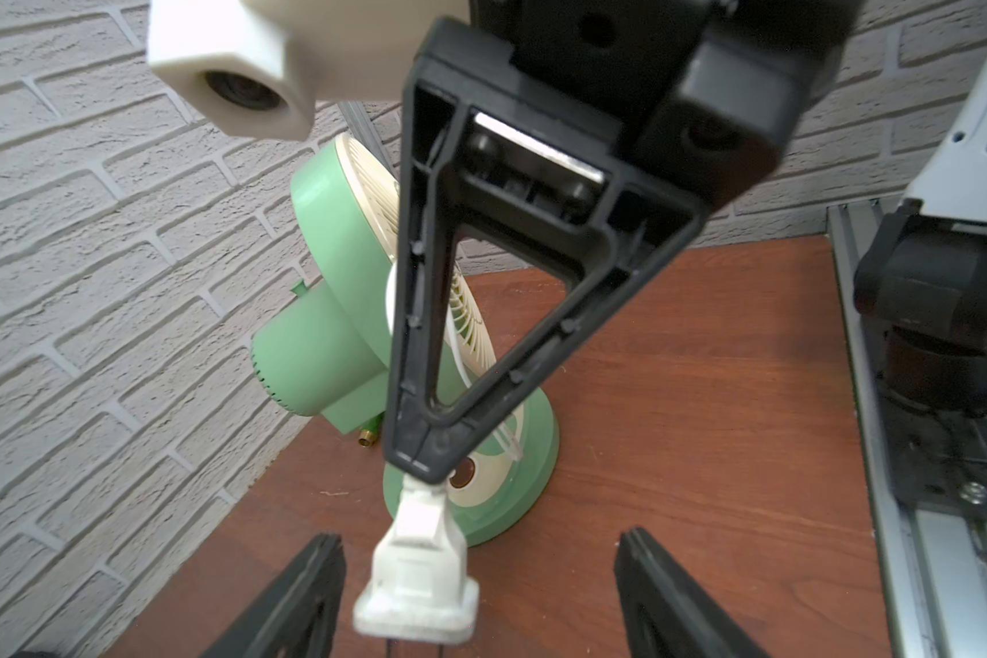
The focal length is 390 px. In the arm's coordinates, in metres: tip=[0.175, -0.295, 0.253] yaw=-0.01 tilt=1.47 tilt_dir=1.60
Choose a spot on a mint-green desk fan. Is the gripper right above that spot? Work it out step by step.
Mint-green desk fan: at (321, 352)
Spot straight below the gripper: below the image
Offset right in the image ≈ -0.156 m
Offset up in the image ≈ 0.192 m
Image right, in the arm's axes = (cos(yaw), sin(yaw)) = (cos(-0.01), sin(-0.01)) = (1.000, -0.010)
Image up, in the arm's axes = (-sin(yaw), cos(yaw)) = (0.010, 1.000)
Move = offset right · image right + offset up · image up = -0.156 · (1.000, -0.010) + 0.192 · (0.010, 1.000) = (-0.154, 0.194) m
Target = tip + move = (0.175, -0.295) + (-0.154, 0.194) = (0.021, -0.101) m
Length of the move = √((-0.154)² + 0.194²) = 0.248 m
Lined up (within 0.02 m)? 0.248 ≥ 0.02, so no
